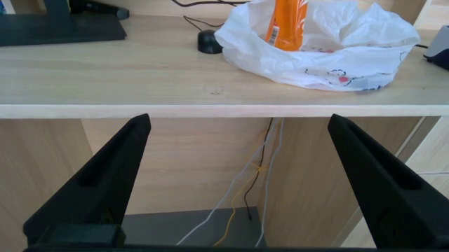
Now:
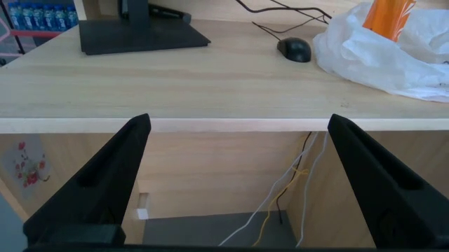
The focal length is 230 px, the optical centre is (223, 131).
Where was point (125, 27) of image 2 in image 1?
[47, 21]
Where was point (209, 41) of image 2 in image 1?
[126, 35]
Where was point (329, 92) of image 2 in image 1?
[214, 80]
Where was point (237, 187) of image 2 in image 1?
[203, 182]
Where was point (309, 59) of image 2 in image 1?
[220, 51]
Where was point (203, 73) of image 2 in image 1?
[98, 64]
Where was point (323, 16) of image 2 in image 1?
hidden
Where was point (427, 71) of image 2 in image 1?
[284, 57]
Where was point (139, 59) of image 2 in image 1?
[45, 51]
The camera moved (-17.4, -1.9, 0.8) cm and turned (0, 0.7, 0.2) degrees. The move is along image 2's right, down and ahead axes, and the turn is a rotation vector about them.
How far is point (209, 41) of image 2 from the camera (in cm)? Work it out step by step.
In image 1: (126, 35)
Lens distortion: small
With the camera's turn undone = (126, 35) rotated by (0, -0.7, -0.2) degrees = (122, 35)
Shift in x = 122 - 209 = -87 px
Pixels from centre = 122 - 223 = -101 px
Depth = (focal length * move right - pixels from centre * move ahead) / shift = (230 * (-17.4) - (-101) * 0.8) / (-87) = (-4002 - (-80.8)) / (-87) = -3921.2 / (-87) = 45.1 cm
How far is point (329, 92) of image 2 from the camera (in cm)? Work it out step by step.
In image 1: (214, 80)
Lens distortion: small
With the camera's turn undone = (214, 80) rotated by (0, -0.7, -0.2) degrees = (211, 80)
Shift in x = 211 - 329 = -118 px
Pixels from centre = 211 - 223 = -12 px
Depth = (focal length * move right - pixels from centre * move ahead) / shift = (230 * (-17.4) - (-12) * 0.8) / (-118) = (-4002 - (-9.6)) / (-118) = -3992.4 / (-118) = 33.8 cm
